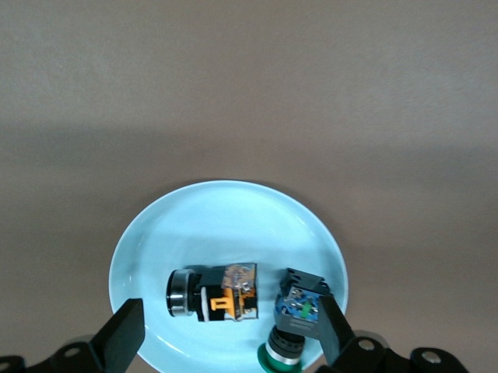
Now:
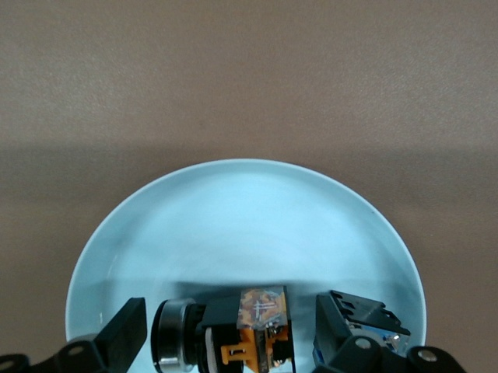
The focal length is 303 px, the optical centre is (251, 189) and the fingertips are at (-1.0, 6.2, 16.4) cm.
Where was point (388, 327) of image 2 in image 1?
[321, 292]
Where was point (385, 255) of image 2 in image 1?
[324, 247]
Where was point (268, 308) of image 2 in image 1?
[243, 276]
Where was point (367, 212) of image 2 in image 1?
[311, 219]
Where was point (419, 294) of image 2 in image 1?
[343, 272]
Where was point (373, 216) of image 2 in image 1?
[315, 222]
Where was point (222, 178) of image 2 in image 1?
[216, 190]
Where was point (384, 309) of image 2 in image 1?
[322, 281]
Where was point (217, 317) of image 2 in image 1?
[209, 281]
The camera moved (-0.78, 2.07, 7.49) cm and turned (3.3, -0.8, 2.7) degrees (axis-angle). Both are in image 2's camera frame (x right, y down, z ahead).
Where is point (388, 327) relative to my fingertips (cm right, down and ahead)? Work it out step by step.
In image 1: (321, 292)
Lens distortion: small
With the camera's turn undone = (321, 292) rotated by (-3.3, 0.8, -2.7) degrees = (332, 309)
Shift in x = 332 - 388 = -56 px
Pixels from centre = 332 - 251 = 81 px
Depth = (focal length * move right - pixels from centre * move ahead) / shift = (303 * (-0.78) - 81 * 7.49) / (-56) = (-236.34 - 606.69) / (-56) = -843.03 / (-56) = 15.1 cm
Right of the camera = (x - centre x) * depth / focal length = (388 - 251) * 15.1 / 303 = 6.8 cm
Down from the camera = (y - centre y) * depth / focal length = (327 - 189) * 15.1 / 303 = 6.9 cm
Offset = (right, down, depth) - fingertips = (6.8, 6.9, 15.1) - (-1.0, 6.2, 16.4) = (7.8, 0.7, -1.3) cm
Between the fingers? no
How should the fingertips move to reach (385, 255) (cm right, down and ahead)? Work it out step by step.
In image 1: (324, 247)
Lens distortion: small
With the camera's turn undone = (324, 247) rotated by (-3.3, 0.8, -2.7) degrees = (333, 262)
Shift in x = 333 - 385 = -52 px
Pixels from centre = 333 - 251 = 82 px
Depth = (focal length * move right - pixels from centre * move ahead) / shift = (303 * (-0.78) - 82 * 7.49) / (-52) = (-236.34 - 614.18) / (-52) = -850.52 / (-52) = 16.4 cm
Right of the camera = (x - centre x) * depth / focal length = (385 - 251) * 16.4 / 303 = 7.3 cm
Down from the camera = (y - centre y) * depth / focal length = (255 - 189) * 16.4 / 303 = 3.6 cm
Offset = (right, down, depth) - fingertips = (7.3, 3.6, 16.4) - (-1.0, 6.2, 16.4) = (8.3, -2.6, 0.0) cm
Between the fingers? no
